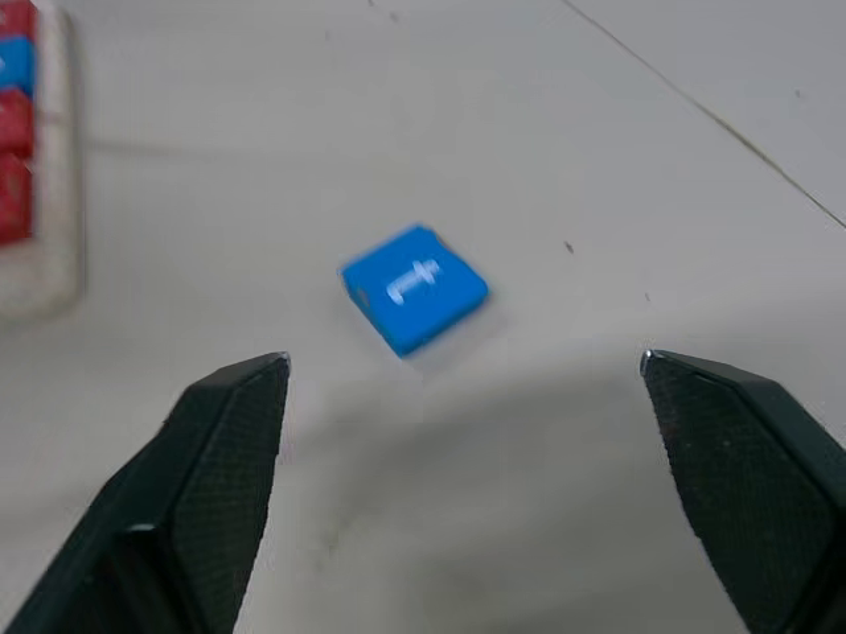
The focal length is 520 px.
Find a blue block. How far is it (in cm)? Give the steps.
Pixel: (413, 287)
Edges: (368, 317), (455, 255)
Apparent size = sqrt((455 - 368)^2 + (317 - 255)^2) = 107 px
Actual size ≈ 3.0 cm
Depth = focal length * actual size / apparent size = 520 * 3.0 / 107 = 14.6 cm
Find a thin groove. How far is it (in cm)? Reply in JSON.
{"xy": [718, 119], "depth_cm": 19.0}
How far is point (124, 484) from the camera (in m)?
0.060
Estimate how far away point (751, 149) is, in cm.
18.0
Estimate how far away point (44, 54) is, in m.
0.211
